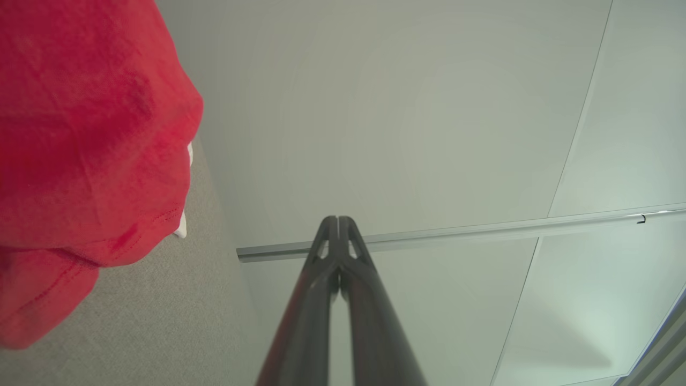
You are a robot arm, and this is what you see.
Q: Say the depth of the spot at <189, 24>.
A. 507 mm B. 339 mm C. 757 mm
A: A
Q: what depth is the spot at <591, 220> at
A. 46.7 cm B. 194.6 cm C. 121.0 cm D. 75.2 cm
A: D
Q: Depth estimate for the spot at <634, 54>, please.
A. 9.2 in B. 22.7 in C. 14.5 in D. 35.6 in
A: B
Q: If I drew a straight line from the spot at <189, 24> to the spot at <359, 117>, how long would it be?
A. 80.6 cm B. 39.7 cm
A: B
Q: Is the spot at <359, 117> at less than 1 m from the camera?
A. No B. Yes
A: B
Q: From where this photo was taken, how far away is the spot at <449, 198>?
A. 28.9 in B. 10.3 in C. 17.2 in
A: A
